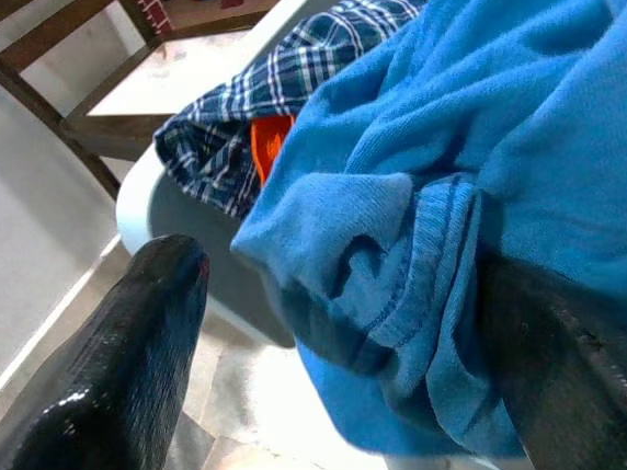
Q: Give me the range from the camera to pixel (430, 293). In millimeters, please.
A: 87 mm
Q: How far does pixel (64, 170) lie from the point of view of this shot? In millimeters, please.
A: 1003 mm
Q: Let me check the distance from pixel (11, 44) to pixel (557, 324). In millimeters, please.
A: 1039 mm
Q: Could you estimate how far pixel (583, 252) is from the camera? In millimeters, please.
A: 85 mm
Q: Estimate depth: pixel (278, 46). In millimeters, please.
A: 226 mm
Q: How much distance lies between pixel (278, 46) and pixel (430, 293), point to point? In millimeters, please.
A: 181 mm
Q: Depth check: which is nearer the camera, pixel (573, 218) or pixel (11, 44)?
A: pixel (573, 218)
